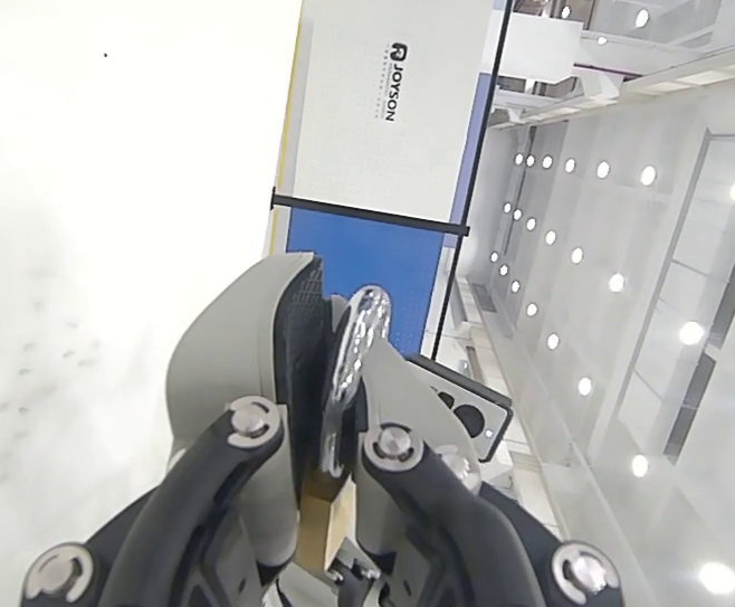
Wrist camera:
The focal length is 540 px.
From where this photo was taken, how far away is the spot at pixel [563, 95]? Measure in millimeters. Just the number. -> 11157
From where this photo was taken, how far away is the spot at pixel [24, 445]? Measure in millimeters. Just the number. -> 217
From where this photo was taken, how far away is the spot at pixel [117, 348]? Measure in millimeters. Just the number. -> 287
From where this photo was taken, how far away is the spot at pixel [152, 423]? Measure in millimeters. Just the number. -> 372
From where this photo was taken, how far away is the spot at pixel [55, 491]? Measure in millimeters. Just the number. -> 253
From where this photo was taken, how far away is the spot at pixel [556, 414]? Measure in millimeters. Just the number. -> 10262
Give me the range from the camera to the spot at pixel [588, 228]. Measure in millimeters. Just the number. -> 10842
